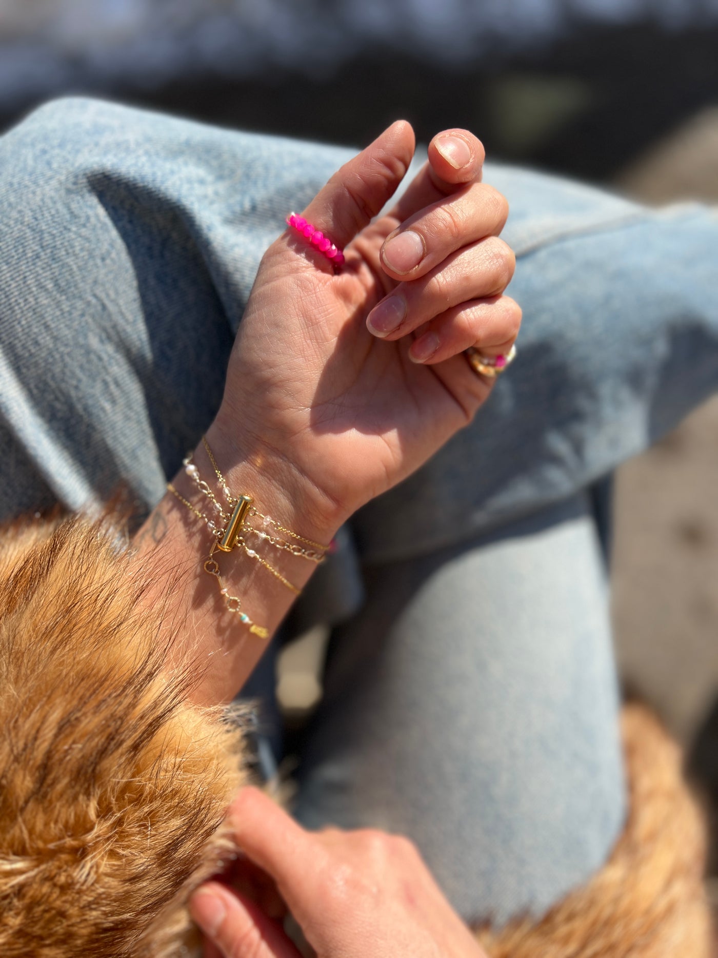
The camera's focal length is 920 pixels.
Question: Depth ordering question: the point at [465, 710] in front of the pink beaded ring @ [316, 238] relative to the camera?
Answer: No.

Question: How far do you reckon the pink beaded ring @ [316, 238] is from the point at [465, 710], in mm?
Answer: Around 197 mm.

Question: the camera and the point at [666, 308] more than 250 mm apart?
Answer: Yes.

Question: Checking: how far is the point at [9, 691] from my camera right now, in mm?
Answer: Around 247 mm.

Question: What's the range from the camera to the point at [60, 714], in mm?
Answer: Around 247 mm.

